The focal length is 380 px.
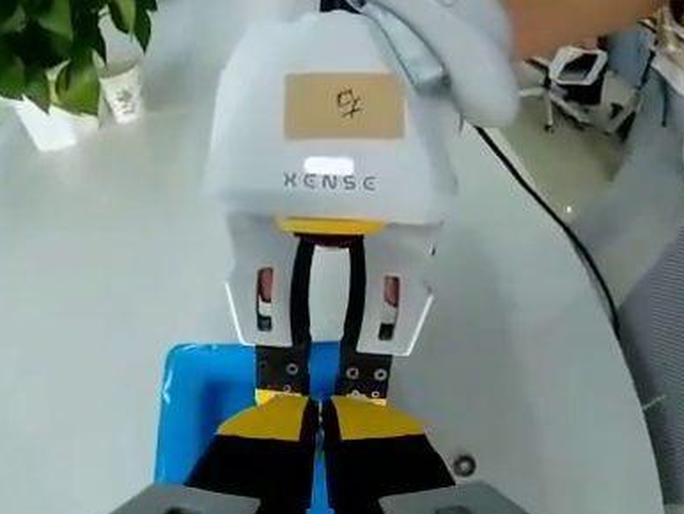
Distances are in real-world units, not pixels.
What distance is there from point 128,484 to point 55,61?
445mm

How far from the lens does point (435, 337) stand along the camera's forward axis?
27.5 cm

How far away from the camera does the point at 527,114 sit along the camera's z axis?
1.971 meters

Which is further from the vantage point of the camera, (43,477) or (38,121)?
(38,121)

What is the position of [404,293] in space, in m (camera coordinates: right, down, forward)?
(0.025, 0.015, 0.149)

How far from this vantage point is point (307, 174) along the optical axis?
79mm

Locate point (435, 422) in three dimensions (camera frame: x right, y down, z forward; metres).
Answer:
(0.064, 0.113, 0.233)

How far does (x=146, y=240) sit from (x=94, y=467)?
0.692ft

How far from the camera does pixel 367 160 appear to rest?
0.257 ft

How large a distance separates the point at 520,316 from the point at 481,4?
26.8 cm

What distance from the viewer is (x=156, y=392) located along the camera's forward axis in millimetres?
232

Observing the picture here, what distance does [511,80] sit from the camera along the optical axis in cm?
8.1

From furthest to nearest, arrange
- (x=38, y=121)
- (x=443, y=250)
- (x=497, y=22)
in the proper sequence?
(x=38, y=121)
(x=443, y=250)
(x=497, y=22)

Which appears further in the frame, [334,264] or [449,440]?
[334,264]

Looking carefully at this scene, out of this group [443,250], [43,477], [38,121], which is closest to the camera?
[43,477]

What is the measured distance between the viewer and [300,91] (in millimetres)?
78

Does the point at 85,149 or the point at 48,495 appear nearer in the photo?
the point at 48,495

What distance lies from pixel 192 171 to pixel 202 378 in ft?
0.806

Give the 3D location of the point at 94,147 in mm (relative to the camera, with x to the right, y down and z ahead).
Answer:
(-332, -143, 410)

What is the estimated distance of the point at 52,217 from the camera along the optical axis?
32.9cm

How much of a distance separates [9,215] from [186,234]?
26.8 centimetres

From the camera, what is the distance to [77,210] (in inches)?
13.30

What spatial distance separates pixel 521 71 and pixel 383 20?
9.359 ft
